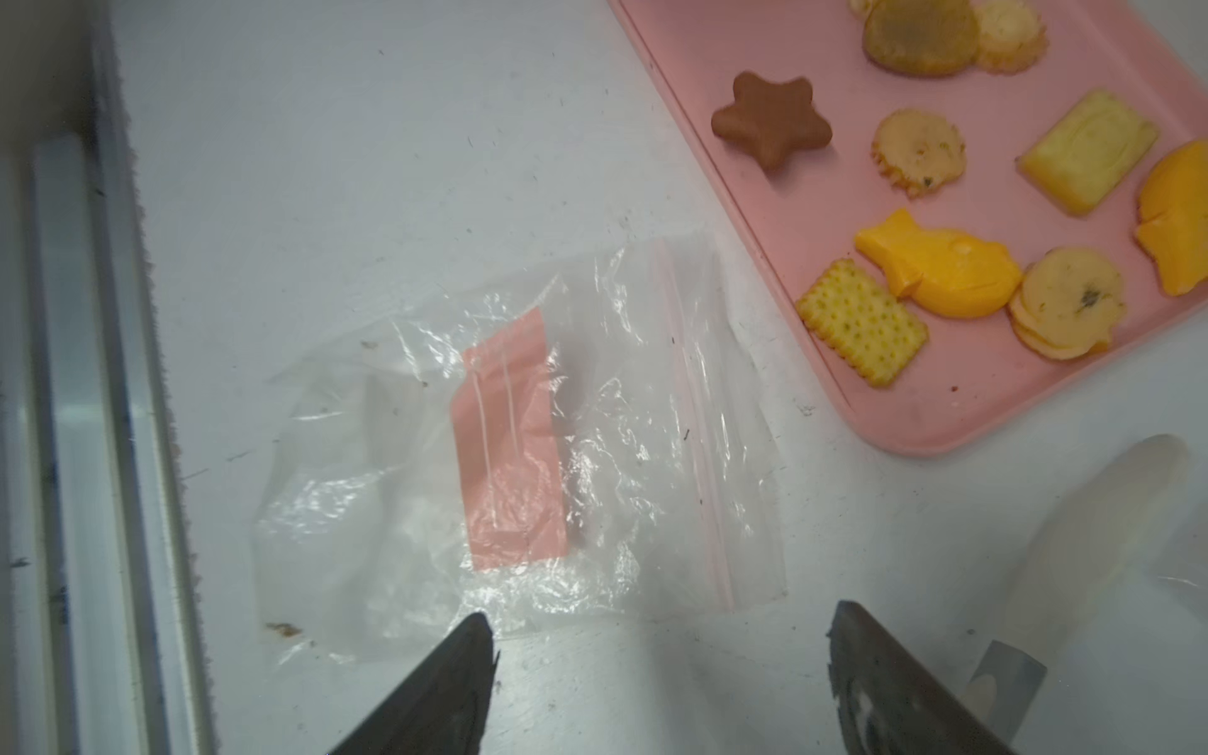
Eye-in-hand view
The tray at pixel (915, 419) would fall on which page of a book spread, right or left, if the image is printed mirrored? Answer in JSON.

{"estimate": "left"}

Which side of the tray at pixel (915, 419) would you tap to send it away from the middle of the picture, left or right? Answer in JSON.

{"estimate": "left"}

